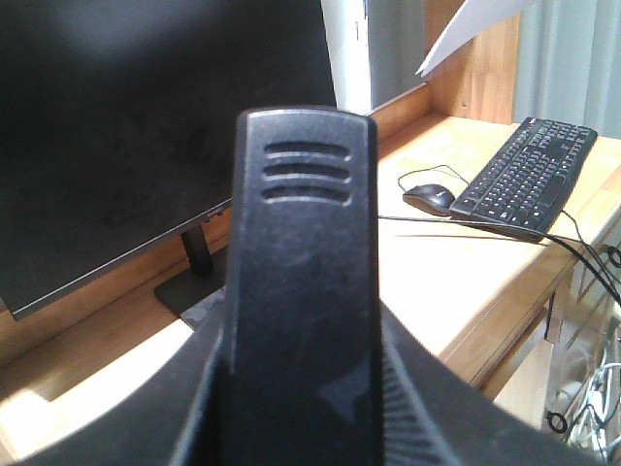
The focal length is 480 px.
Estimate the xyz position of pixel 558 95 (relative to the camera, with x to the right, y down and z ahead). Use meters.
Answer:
(0.662, -0.301, 1.216)

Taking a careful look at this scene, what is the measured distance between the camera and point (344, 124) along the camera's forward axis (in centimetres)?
10.4

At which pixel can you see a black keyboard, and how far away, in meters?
(530, 175), 0.870 meters

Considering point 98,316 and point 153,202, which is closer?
point 153,202

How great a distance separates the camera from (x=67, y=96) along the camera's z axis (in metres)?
0.507

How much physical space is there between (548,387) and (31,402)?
0.847 metres

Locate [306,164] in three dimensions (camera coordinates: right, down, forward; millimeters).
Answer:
(2, -11, 101)

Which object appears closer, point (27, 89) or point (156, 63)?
point (27, 89)

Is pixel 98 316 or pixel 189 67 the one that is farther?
pixel 98 316

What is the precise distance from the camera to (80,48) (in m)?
0.501

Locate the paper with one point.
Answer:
(474, 30)

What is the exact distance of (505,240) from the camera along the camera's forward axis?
2.433ft

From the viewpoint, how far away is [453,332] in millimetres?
613

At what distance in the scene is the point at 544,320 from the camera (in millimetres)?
693

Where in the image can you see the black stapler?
[306,282]

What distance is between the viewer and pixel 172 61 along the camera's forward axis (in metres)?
0.569

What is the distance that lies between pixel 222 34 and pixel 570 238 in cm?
59.7

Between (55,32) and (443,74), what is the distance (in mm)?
904

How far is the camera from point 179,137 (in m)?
0.603

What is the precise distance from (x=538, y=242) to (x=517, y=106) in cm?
46.7
